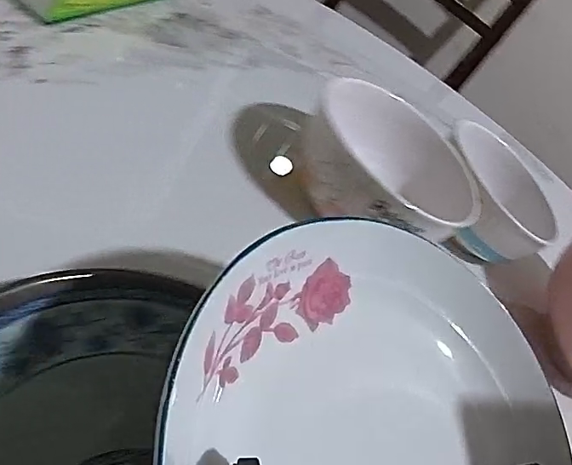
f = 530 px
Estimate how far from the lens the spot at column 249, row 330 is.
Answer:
approximately 142 millimetres
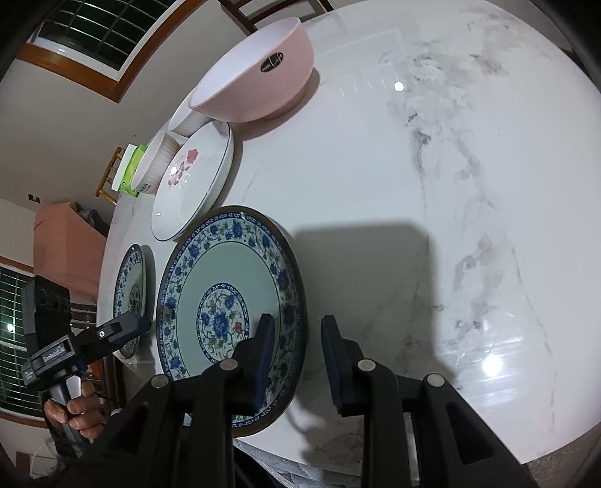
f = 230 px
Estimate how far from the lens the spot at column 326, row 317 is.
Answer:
approximately 111 millimetres
